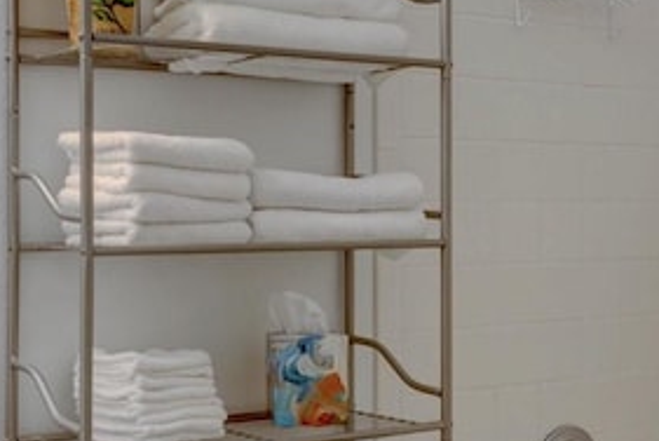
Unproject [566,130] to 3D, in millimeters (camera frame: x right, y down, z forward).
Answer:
(438, -168, 2417)

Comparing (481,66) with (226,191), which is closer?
(226,191)

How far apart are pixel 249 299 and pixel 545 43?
79cm

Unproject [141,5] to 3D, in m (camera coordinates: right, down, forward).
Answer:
(-0.27, -0.31, 1.83)

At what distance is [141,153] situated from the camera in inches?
63.3

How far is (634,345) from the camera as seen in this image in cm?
252

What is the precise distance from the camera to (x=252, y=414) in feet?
6.50

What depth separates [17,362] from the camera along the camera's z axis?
1.73m

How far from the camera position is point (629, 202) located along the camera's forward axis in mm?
2517

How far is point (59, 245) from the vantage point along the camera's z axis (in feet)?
5.70

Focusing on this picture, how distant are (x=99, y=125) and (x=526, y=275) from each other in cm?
89

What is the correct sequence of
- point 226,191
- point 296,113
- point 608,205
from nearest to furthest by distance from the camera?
point 226,191
point 296,113
point 608,205

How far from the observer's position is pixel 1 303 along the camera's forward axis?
1.75 metres

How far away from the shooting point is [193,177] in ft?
5.43

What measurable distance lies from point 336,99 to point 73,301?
0.56 m

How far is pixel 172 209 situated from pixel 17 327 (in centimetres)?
30

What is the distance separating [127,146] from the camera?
161 centimetres

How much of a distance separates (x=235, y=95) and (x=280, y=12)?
0.84 ft

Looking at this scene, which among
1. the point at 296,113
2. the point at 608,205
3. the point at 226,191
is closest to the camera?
the point at 226,191

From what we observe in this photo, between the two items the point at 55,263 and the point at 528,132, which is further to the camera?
the point at 528,132

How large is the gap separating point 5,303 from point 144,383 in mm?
251

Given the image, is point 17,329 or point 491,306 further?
point 491,306

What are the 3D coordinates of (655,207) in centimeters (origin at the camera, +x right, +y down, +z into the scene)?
(64, -3, 257)
